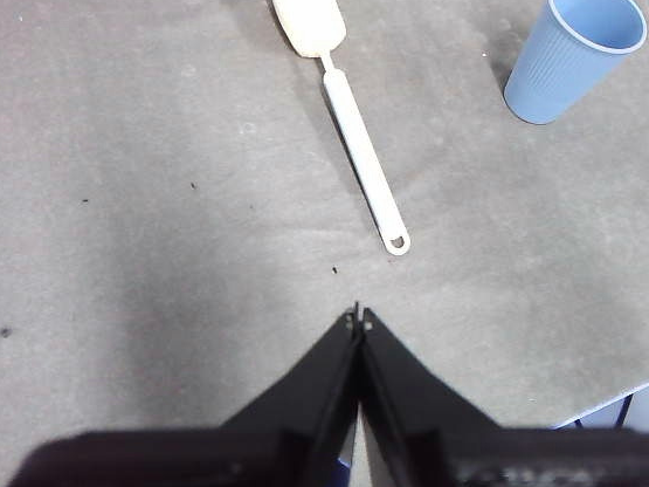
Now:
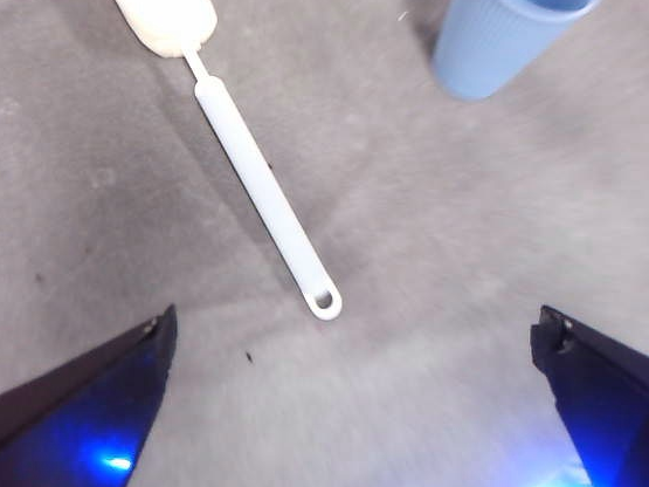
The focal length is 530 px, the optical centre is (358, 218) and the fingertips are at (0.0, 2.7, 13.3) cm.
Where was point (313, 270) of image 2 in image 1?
[392, 219]
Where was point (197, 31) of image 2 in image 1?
[330, 40]
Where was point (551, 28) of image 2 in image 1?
[604, 59]
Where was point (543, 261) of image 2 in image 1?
[576, 251]
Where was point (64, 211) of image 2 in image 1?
[217, 145]
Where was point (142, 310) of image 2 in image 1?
[262, 221]
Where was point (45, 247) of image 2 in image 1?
[200, 166]
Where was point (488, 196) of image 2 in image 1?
[537, 195]
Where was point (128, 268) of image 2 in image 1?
[256, 192]
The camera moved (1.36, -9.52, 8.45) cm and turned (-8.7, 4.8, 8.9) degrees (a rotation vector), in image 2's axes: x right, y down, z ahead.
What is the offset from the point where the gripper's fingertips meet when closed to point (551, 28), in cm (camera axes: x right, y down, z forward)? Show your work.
In image 1: (604, 59)
Lens distortion: small
With the camera's turn undone = (604, 59) rotated by (8.7, -4.8, -8.9) degrees = (532, -61)
Parallax in y = -61 - 28 = -89 px
Pixels from centre = -61 - 218 = -279 px
Depth = (focal length × move down - pixels from centre × move ahead) / parallax = (530 × (-9.52) - (-279) × 8.45) / (-89) = (-5045.6 - (-2357.55)) / (-89) = -2688.05 / (-89) = 30.2 cm
Right of the camera = (x - centre x) × depth / focal length = (551 - 358) × 30.2 / 530 = 11.0 cm
Down from the camera = (y - centre y) × depth / focal length = (28 - 218) × 30.2 / 530 = -10.8 cm
Offset = (right, down, depth) - fingertips = (11.0, -10.8, 30.2) - (0.0, 2.7, 13.3) = (11.0, -13.5, 16.9) cm
Between the fingers? no
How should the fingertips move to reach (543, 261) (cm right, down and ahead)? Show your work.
In image 1: (576, 251)
Lens distortion: small
With the camera's turn undone = (576, 251) rotated by (8.7, -4.8, -8.9) degrees = (523, 141)
Parallax in y = 141 - 261 = -120 px
Pixels from centre = 141 - 218 = -77 px
Depth = (focal length × move down - pixels from centre × move ahead) / parallax = (530 × (-9.52) - (-77) × 8.45) / (-120) = (-5045.6 - (-650.65)) / (-120) = -4394.95 / (-120) = 36.6 cm
Right of the camera = (x - centre x) × depth / focal length = (543 - 358) × 36.6 / 530 = 12.8 cm
Down from the camera = (y - centre y) × depth / focal length = (261 - 218) × 36.6 / 530 = 3.0 cm
Offset = (right, down, depth) - fingertips = (12.8, 3.0, 36.6) - (0.0, 2.7, 13.3) = (12.8, 0.3, 23.3) cm
Between the fingers? no
